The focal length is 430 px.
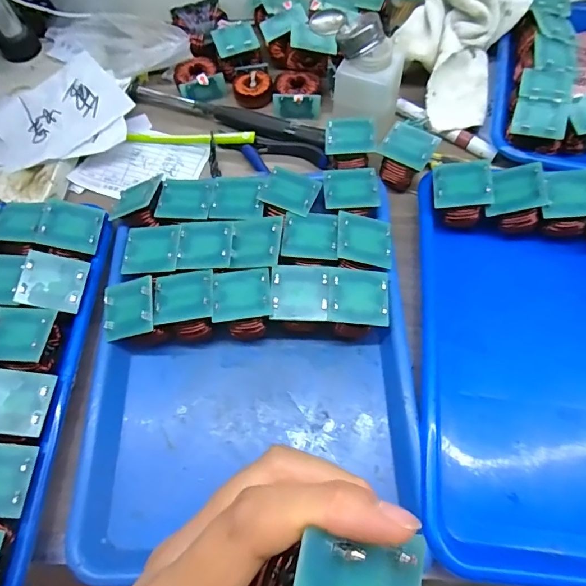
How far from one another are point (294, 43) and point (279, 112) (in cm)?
7.1

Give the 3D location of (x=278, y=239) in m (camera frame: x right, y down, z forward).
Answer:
(-0.012, -0.044, 0.354)

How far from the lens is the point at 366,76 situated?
0.401 meters

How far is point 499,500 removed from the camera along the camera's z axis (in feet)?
0.990

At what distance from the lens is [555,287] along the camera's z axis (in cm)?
38.9

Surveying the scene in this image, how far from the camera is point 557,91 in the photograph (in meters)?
0.411

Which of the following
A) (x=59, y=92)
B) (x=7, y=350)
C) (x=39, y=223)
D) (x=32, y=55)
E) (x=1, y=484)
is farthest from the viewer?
(x=32, y=55)

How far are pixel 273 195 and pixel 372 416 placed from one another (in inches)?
7.97

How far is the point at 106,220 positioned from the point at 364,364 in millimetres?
264

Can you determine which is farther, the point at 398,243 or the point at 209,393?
the point at 398,243

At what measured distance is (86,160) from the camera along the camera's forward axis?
1.540 ft

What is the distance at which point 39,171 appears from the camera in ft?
1.428

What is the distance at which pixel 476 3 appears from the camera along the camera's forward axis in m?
0.457

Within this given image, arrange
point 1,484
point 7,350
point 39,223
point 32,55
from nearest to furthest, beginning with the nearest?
1. point 1,484
2. point 7,350
3. point 39,223
4. point 32,55

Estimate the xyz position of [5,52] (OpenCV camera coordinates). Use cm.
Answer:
(-33.5, -28.0, 50.8)

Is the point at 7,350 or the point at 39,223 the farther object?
the point at 39,223

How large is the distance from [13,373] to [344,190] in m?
0.302

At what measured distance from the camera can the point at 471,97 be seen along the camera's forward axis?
1.519 feet

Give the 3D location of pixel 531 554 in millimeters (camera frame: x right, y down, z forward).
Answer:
(157, 172, 282)

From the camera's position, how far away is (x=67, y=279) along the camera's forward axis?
0.357 m

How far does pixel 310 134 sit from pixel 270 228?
6.32 inches

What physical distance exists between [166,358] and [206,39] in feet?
1.227

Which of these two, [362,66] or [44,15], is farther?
[44,15]
